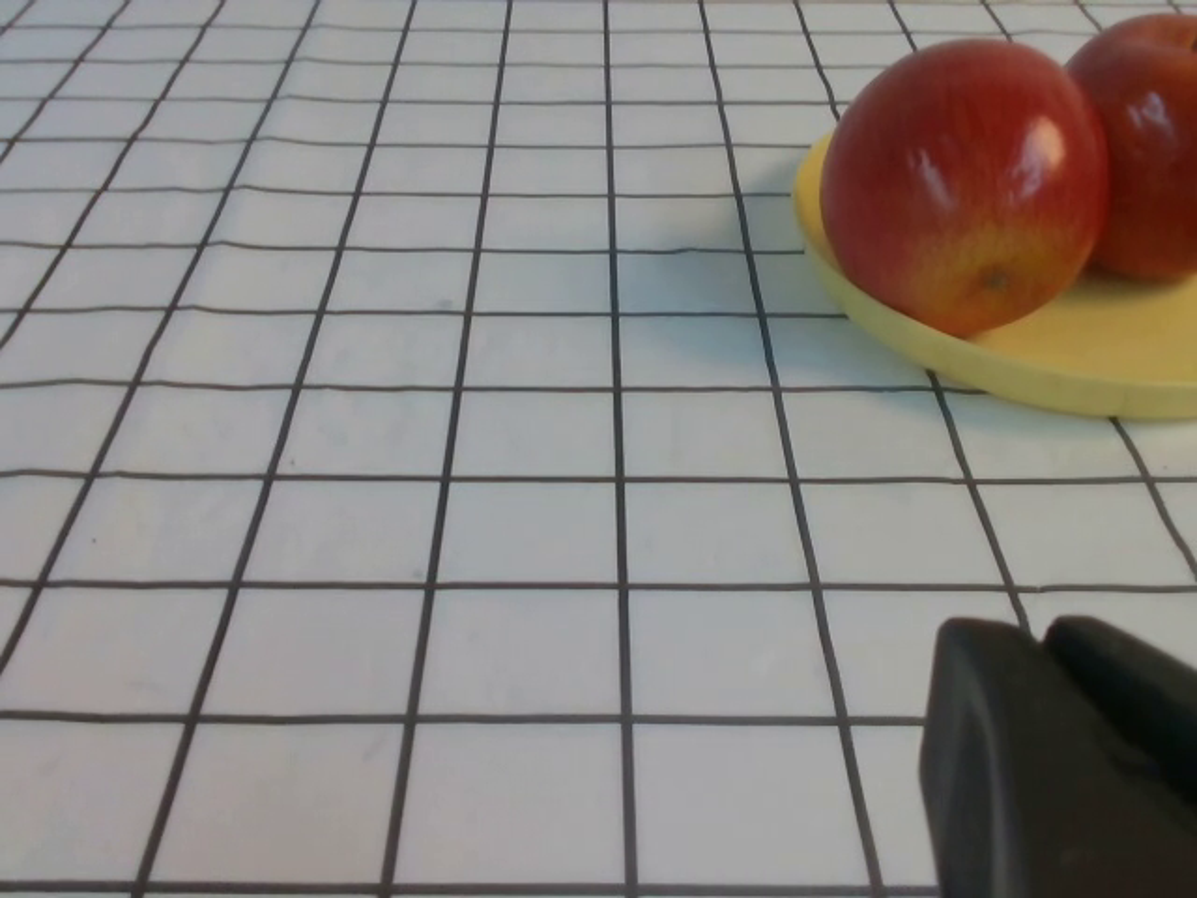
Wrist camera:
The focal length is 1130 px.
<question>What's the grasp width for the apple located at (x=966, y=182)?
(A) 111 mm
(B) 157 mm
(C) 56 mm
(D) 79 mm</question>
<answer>D</answer>
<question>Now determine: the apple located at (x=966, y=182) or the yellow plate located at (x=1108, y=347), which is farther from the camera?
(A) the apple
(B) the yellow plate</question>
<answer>B</answer>
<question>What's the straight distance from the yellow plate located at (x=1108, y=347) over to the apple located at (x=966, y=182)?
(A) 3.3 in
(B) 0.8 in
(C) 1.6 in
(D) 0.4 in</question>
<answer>A</answer>
